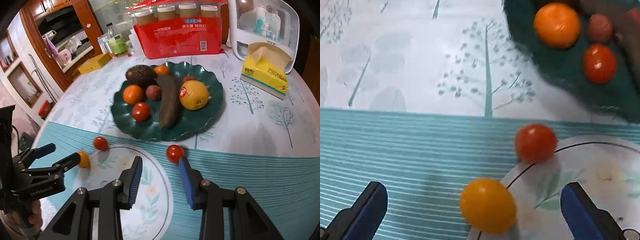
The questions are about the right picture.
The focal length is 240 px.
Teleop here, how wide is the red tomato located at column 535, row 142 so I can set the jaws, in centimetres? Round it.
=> Approximately 3 cm
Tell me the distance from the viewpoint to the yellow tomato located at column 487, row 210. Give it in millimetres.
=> Approximately 126 mm
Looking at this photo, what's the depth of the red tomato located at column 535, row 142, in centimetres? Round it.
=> Approximately 15 cm
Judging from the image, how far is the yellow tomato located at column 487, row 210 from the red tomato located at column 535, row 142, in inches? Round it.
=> Approximately 2 in
